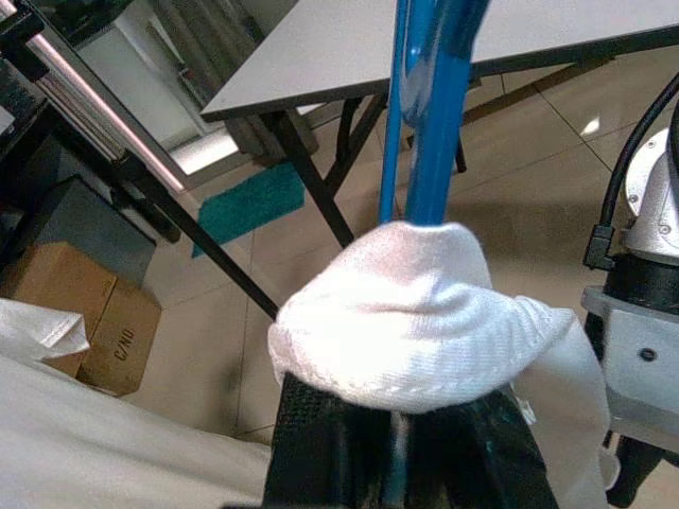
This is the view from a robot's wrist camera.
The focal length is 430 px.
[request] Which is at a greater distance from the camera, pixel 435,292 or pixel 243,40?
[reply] pixel 243,40
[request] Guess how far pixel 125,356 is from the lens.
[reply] 1288 mm
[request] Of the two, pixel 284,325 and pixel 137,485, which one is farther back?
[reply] pixel 137,485
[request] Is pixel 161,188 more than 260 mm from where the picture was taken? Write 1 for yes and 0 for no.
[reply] 1
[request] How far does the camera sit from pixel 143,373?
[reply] 1340 mm
